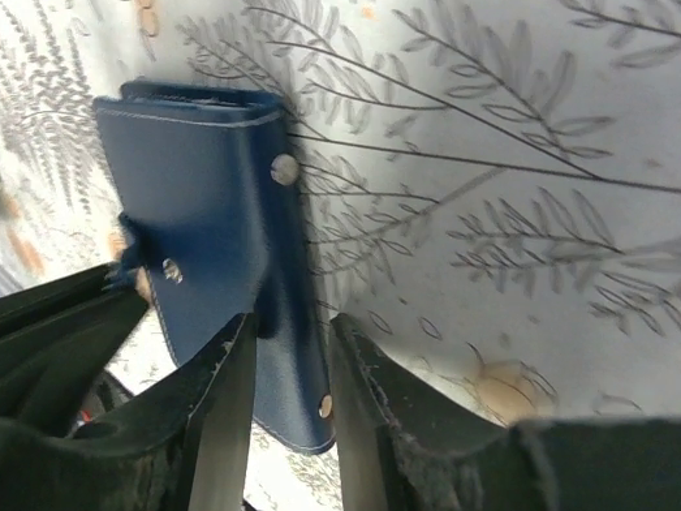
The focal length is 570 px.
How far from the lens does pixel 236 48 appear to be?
0.434 feet

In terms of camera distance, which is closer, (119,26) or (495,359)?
(495,359)

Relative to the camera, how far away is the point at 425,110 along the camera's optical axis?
0.104m

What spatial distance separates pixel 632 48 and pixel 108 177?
0.196 meters

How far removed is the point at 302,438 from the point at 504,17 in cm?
12.9

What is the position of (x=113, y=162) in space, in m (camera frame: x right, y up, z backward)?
(-0.070, 0.029, -0.168)

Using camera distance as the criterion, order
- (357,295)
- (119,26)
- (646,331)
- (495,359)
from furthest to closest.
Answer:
(119,26), (357,295), (495,359), (646,331)

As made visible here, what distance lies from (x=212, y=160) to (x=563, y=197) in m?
0.079

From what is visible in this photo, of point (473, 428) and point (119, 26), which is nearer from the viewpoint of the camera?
point (473, 428)

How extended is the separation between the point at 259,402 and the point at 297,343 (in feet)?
0.118

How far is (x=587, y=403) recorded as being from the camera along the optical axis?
10.8cm

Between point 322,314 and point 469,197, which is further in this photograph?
point 322,314

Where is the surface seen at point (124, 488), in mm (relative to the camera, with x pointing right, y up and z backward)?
(-18, -19, -44)

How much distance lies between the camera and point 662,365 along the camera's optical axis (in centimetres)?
9.4

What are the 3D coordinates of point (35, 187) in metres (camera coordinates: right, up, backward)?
(-0.170, 0.038, -0.299)

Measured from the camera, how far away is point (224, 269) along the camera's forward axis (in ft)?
0.502

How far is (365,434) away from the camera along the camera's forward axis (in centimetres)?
7.9

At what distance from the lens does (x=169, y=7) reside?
14.3 centimetres

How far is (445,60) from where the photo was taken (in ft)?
0.317

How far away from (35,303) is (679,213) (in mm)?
144

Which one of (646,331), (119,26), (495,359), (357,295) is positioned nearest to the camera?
(646,331)

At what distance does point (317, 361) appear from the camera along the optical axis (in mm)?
158

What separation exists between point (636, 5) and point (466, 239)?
0.156ft
